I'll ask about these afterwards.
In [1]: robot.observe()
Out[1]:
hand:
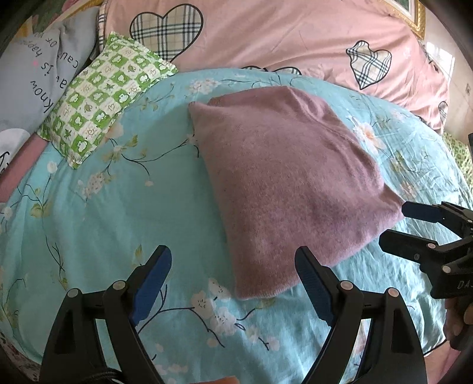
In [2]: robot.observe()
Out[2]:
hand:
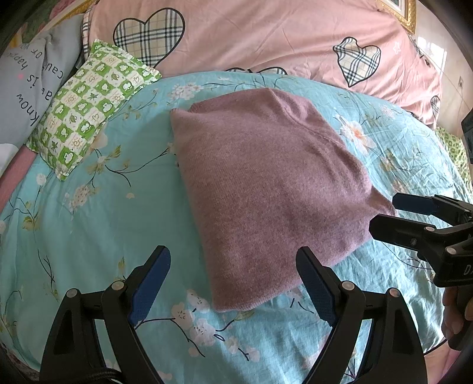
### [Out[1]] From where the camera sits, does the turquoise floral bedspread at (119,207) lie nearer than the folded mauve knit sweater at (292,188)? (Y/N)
N

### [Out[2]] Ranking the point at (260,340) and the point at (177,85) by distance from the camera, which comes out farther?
the point at (177,85)

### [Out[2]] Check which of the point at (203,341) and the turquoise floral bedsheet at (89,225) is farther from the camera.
the turquoise floral bedsheet at (89,225)

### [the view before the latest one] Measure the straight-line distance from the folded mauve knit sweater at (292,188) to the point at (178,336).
19.0 centimeters

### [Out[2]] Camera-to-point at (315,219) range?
16.9 centimeters

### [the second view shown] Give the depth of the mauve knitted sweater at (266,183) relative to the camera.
18.1 centimeters

